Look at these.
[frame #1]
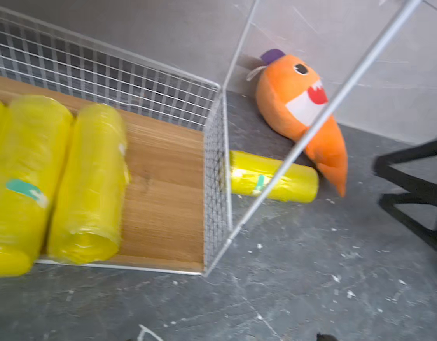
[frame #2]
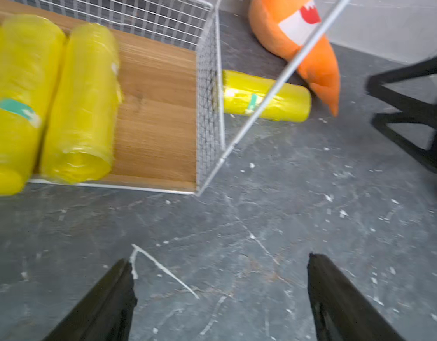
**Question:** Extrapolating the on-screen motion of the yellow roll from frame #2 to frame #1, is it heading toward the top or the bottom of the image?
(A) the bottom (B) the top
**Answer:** (A) the bottom

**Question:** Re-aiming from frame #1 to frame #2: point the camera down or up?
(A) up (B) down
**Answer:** (B) down

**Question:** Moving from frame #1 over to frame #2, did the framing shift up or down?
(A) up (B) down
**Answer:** (B) down

